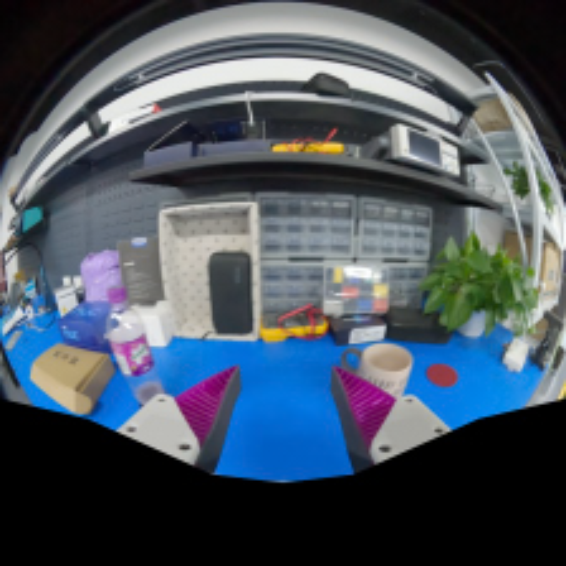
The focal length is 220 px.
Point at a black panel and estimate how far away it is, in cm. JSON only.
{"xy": [228, 284], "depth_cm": 52.2}
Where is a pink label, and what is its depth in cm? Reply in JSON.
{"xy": [132, 352], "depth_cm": 23.0}
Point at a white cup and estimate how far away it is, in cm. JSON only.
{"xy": [157, 324], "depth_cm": 49.0}
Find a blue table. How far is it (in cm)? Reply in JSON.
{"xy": [284, 380], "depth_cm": 41.6}
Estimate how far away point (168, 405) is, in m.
0.087
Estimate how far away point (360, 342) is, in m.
0.536
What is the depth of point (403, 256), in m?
0.616
